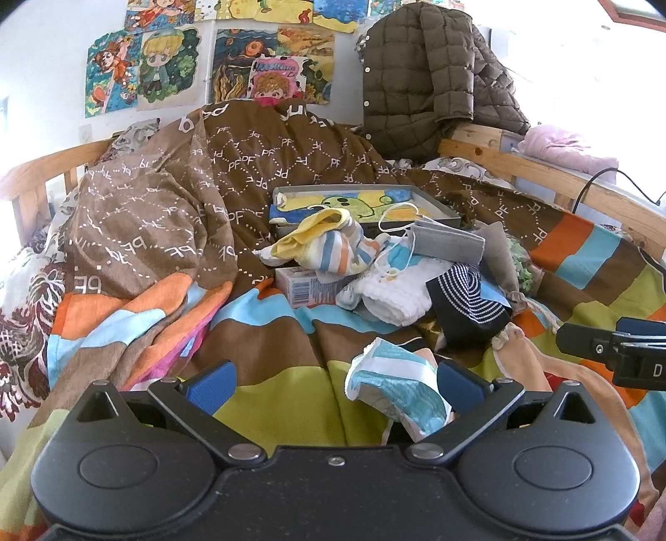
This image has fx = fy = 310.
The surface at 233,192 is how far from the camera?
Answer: about 575 millimeters
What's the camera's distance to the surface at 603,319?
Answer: about 310 millimeters
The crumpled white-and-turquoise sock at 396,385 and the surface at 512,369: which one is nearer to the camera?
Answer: the crumpled white-and-turquoise sock at 396,385
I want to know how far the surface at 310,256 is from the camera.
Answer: about 354 millimeters
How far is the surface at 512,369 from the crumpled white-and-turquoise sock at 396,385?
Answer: about 175 millimeters
